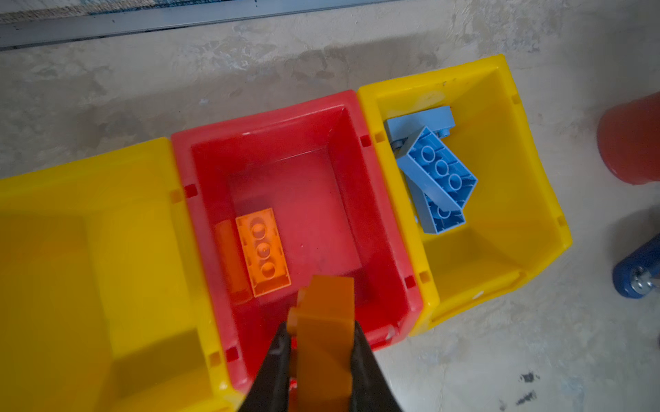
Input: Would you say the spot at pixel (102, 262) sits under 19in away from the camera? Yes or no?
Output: Yes.
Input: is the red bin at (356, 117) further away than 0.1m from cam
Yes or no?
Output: Yes.
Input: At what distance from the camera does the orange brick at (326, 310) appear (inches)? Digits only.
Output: 3.1
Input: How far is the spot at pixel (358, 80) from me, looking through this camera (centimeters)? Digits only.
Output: 24.1
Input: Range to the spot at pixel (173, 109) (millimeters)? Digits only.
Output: 216
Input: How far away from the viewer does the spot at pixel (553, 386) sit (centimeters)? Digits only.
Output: 23.4
